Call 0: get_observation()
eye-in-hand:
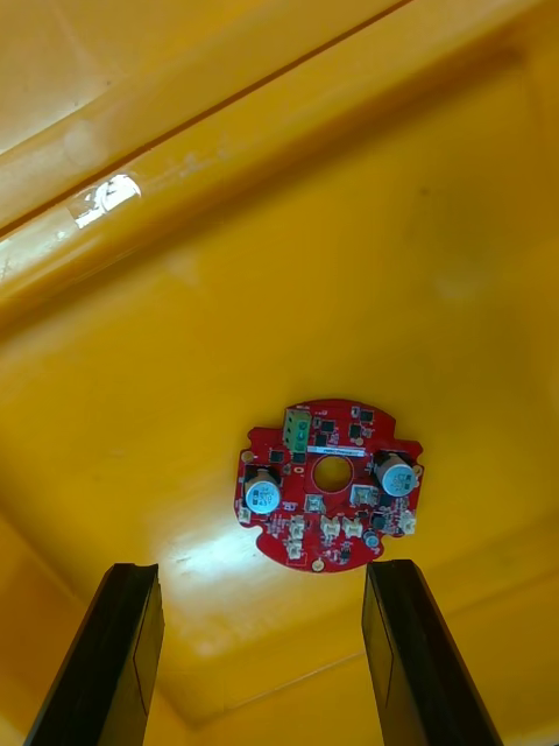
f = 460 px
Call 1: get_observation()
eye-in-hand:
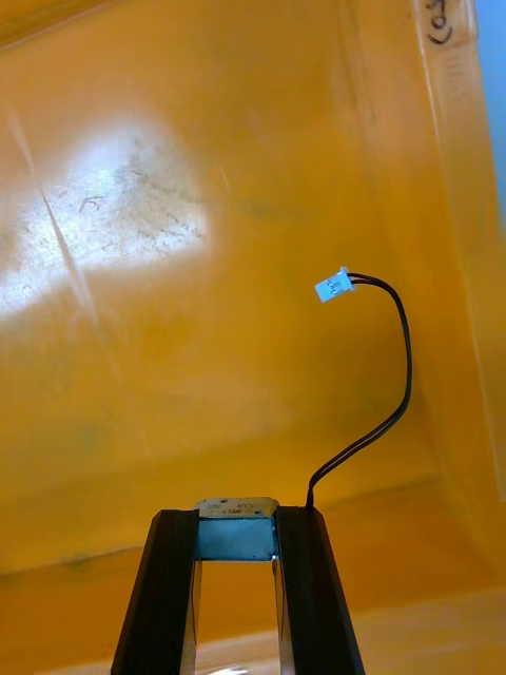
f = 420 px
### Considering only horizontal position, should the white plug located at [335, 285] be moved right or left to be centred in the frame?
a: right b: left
b

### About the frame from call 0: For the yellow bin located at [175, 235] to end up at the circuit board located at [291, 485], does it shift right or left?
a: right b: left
a

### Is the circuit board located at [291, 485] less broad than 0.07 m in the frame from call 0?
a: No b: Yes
a

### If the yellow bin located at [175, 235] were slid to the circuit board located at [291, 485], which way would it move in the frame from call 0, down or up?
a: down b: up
a

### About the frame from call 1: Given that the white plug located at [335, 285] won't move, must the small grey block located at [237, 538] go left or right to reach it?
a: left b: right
b

